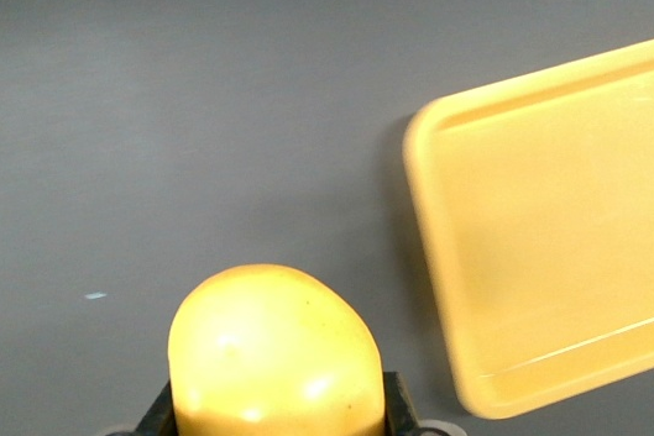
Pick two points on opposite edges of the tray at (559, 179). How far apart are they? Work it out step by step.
Actual span ≈ 25.2 cm
Edges: (550, 69), (623, 377)
Apparent span = √((623 - 550)² + (377 - 69)²) = 317 px
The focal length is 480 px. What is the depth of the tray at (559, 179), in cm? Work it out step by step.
Depth = focal length · actual span / apparent span = 480 · 25.2 / 317 = 38.2 cm
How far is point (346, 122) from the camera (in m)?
0.352
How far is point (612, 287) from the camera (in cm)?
40.2
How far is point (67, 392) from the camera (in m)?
0.358
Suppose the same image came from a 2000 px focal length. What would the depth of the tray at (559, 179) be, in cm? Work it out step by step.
Depth = focal length · actual span / apparent span = 2000 · 25.2 / 317 = 159.0 cm
